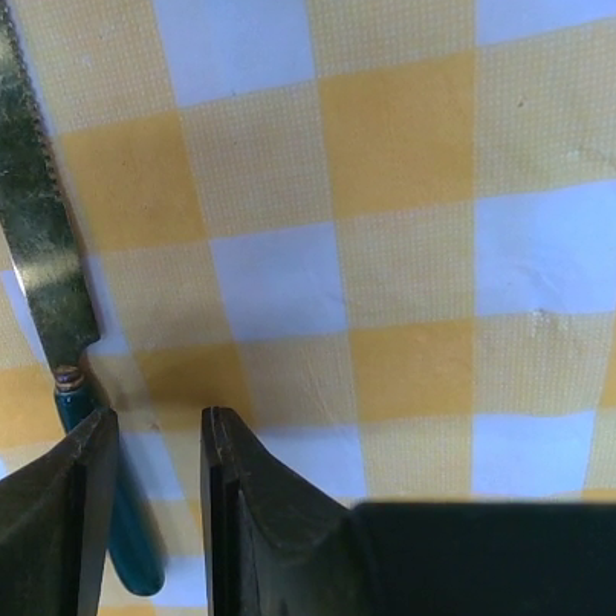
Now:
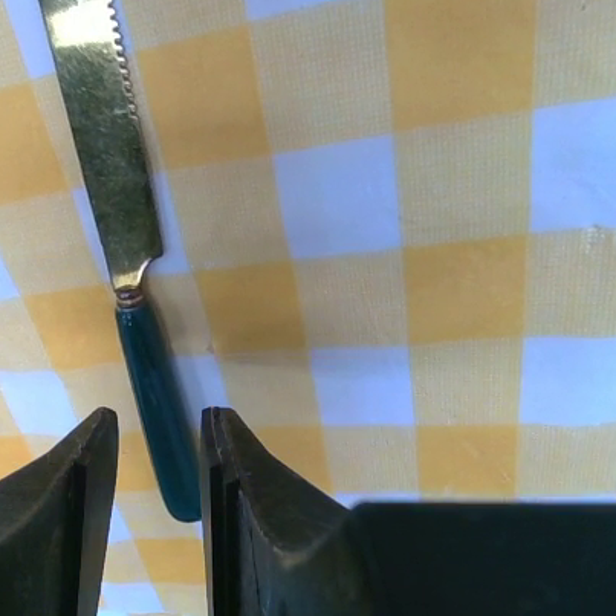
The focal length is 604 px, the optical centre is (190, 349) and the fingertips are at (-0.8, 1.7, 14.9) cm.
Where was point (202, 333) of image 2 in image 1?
[146, 412]
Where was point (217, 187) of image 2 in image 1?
[154, 270]
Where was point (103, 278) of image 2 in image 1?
[38, 359]
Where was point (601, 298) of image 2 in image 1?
[548, 379]
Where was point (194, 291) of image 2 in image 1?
[136, 371]
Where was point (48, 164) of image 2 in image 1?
out of view
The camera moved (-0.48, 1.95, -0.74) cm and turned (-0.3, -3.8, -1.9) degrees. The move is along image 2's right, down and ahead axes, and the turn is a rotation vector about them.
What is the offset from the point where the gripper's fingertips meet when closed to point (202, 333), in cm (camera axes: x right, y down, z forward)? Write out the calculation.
In image 1: (146, 412)
Lens distortion: small
With the camera's turn undone = (146, 412) rotated by (0.3, 3.8, 1.9) degrees = (184, 408)
Shift in y = 408 − 333 = 75 px
Pixels from centre = 408 − 349 = 59 px
Depth = (focal length × move down − pixels from centre × move ahead) / shift = (604 × 1.95 − 59 × (-0.74)) / 75 = (1177.8 − (-43.66)) / 75 = 1221.46 / 75 = 16.3 cm
Right of the camera = (x − centre x) × depth / focal length = (202 − 190) × 16.3 / 604 = 0.3 cm
Down from the camera = (y − centre y) × depth / focal length = (333 − 349) × 16.3 / 604 = -0.4 cm
From the fingertips = (right, down, depth) − fingertips = (0.3, -0.4, 16.3) − (-0.8, 1.7, 14.9) = (1.1, -2.1, 1.4) cm
If I closed now, would that point be between the fingertips? no
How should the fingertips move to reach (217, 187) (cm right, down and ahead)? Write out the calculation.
In image 1: (154, 270)
Lens distortion: small
With the camera's turn undone = (154, 270) rotated by (0.3, 3.8, 1.9) degrees = (197, 266)
Shift in y = 266 − 187 = 79 px
Pixels from centre = 266 − 349 = -83 px
Depth = (focal length × move down − pixels from centre × move ahead) / shift = (604 × 1.95 − (-83) × (-0.74)) / 79 = (1177.8 − 61.42) / 79 = 1116.38 / 79 = 14.1 cm
Right of the camera = (x − centre x) × depth / focal length = (217 − 190) × 14.1 / 604 = 0.6 cm
Down from the camera = (y − centre y) × depth / focal length = (187 − 349) × 14.1 / 604 = -3.8 cm
From the fingertips = (right, down, depth) − fingertips = (0.6, -3.8, 14.1) − (-0.8, 1.7, 14.9) = (1.4, -5.5, -0.8) cm
If I closed now, would that point be between the fingertips? no
